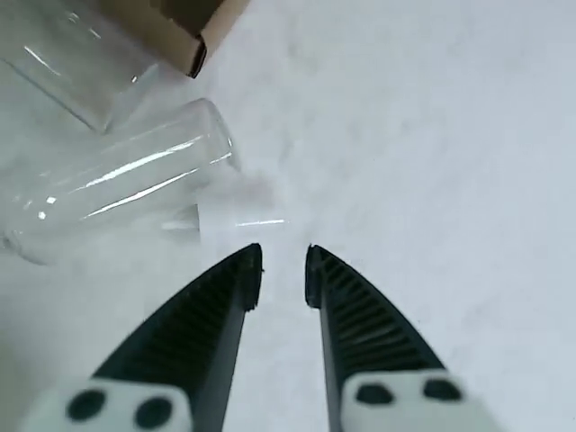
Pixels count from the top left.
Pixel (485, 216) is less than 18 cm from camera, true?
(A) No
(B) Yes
A
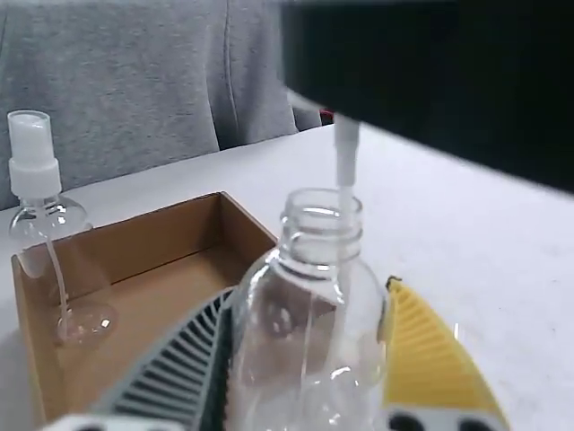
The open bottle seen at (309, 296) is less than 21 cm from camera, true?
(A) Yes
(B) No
A
